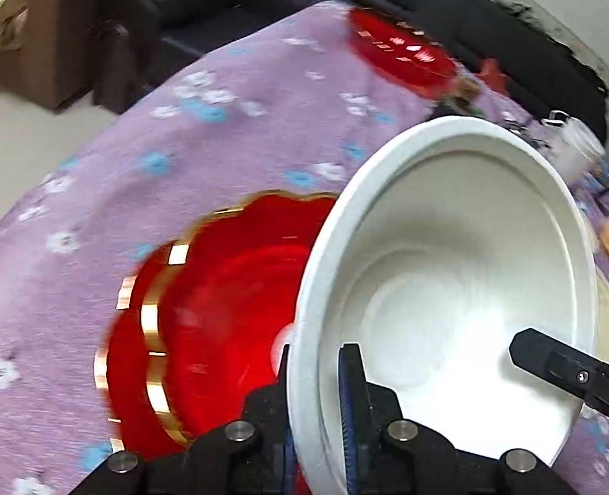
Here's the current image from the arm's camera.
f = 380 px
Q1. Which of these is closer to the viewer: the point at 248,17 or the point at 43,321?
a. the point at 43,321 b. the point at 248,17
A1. a. the point at 43,321

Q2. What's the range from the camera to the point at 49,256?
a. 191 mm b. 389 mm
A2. a. 191 mm

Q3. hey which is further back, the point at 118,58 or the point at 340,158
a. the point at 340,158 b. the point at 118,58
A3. b. the point at 118,58

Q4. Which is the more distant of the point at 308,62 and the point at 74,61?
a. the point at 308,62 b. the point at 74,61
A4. b. the point at 74,61

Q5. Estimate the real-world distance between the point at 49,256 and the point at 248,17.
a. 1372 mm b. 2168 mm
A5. a. 1372 mm

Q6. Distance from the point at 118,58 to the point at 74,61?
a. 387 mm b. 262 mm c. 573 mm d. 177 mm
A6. d. 177 mm

